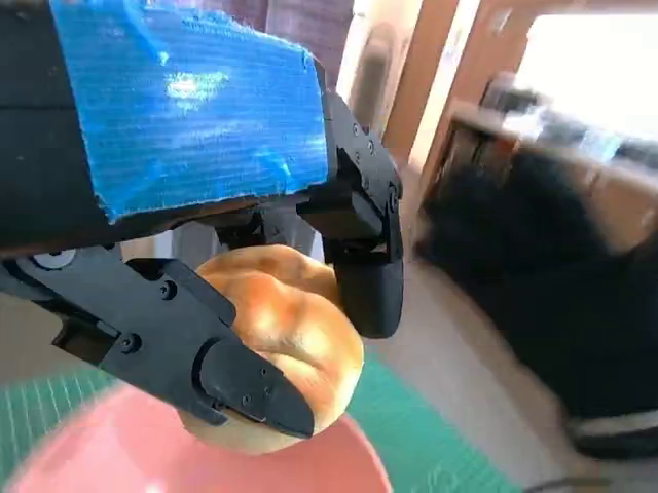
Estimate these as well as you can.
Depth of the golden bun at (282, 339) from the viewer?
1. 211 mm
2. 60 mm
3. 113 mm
3.

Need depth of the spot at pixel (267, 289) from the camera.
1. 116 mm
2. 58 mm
1.

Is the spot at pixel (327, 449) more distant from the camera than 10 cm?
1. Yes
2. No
1.

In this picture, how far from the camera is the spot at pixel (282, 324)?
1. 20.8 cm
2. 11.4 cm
2.

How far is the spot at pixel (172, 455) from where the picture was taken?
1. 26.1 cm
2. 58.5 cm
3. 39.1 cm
1.

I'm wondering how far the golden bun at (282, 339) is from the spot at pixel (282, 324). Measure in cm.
0.4 cm

